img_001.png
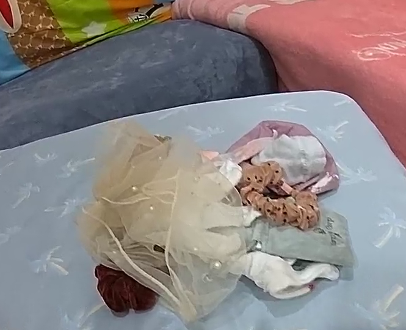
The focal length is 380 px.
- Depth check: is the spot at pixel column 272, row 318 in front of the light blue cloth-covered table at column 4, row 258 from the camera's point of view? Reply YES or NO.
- YES
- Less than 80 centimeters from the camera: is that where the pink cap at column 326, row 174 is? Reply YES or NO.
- YES
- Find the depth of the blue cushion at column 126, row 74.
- 77.8 centimeters from the camera.
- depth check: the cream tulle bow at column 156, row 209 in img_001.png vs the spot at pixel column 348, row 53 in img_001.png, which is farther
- The spot at pixel column 348, row 53 in img_001.png is deeper.
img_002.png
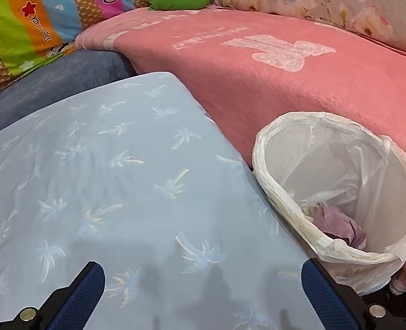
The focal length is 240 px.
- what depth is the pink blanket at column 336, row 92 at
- 36.1 centimeters from the camera.
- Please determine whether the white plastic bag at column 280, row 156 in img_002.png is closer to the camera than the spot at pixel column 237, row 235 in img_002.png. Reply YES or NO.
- NO
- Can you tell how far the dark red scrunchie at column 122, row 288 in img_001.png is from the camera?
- Around 29.4 centimeters.
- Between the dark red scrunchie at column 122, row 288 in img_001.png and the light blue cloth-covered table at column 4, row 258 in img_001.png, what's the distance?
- About 18.7 centimeters, straight-line.
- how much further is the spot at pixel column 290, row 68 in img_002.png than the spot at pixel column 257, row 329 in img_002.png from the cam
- Depth difference is 26.0 centimeters.
